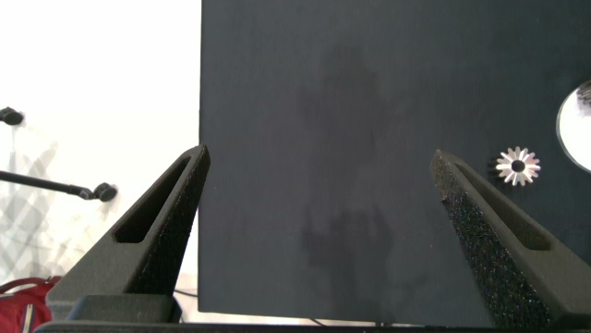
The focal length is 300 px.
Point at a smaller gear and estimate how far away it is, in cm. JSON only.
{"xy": [518, 166], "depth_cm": 38.4}
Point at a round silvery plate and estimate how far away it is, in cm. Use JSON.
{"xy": [573, 121], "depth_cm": 39.4}
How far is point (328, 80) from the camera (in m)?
0.471
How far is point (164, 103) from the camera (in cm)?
138.8
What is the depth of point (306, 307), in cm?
44.3
